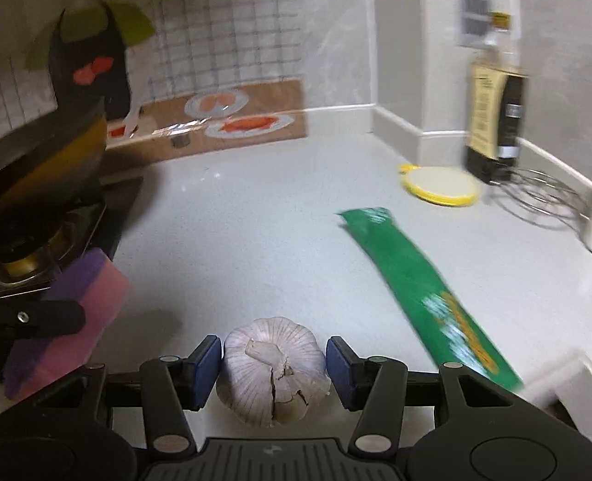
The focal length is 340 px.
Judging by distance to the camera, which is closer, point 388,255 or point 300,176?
point 388,255

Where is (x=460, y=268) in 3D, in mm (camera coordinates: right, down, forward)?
(173, 27, 331)

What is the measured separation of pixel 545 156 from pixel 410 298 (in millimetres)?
406

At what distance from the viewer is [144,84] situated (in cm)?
55.5

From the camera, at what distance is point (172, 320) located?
0.298 metres

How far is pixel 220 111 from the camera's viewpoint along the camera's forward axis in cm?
61.8

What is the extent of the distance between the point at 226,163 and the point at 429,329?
46.4 cm

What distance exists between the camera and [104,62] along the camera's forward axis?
508 millimetres

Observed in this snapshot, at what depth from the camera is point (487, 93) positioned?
16.18 inches

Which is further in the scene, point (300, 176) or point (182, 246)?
point (300, 176)

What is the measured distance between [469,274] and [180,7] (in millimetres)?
614

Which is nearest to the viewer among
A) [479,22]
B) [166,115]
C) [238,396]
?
[238,396]

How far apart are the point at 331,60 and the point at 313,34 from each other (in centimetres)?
6.5

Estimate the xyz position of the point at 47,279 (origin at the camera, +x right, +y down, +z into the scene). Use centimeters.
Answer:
(-30.5, 4.3, 34.0)

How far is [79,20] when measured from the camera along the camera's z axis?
0.445 m

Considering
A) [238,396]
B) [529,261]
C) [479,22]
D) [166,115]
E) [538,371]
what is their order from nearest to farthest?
[238,396] → [538,371] → [529,261] → [479,22] → [166,115]

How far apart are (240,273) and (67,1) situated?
2.002 ft

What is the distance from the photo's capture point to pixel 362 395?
91mm

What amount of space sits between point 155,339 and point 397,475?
27.8 cm

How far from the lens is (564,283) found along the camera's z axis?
296mm

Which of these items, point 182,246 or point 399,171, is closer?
point 182,246

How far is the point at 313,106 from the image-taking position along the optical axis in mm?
646

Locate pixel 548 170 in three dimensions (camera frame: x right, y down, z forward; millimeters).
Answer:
(406, -117, 435)
